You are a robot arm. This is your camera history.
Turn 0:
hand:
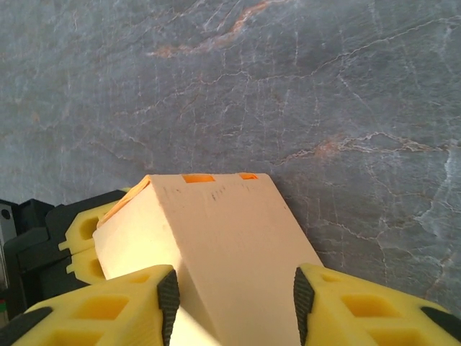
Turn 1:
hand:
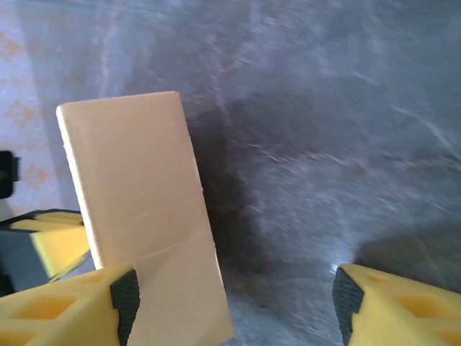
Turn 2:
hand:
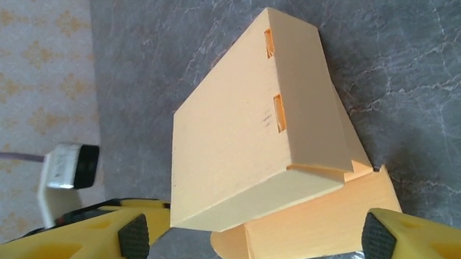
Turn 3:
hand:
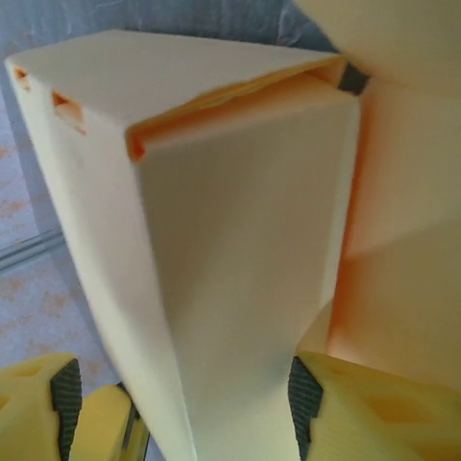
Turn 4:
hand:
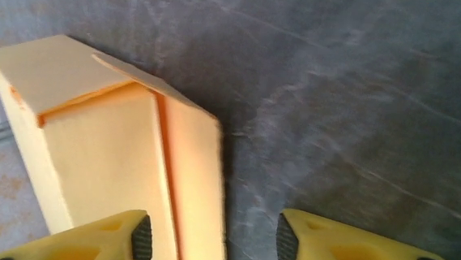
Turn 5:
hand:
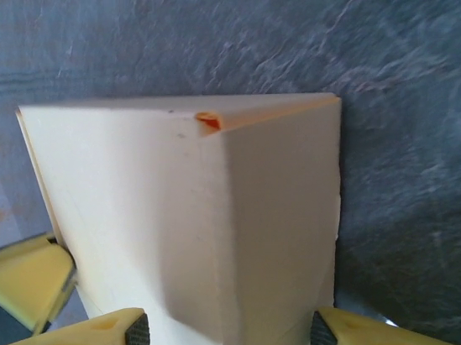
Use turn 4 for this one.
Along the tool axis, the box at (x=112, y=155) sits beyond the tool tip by 1.0 in.
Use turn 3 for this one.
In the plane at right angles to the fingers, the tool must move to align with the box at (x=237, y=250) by 0.4 in right and 1.5 in up.
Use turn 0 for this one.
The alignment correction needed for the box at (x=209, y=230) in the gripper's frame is 0.4 in left and 0.1 in up.
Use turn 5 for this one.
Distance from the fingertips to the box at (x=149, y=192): 1.7 in.
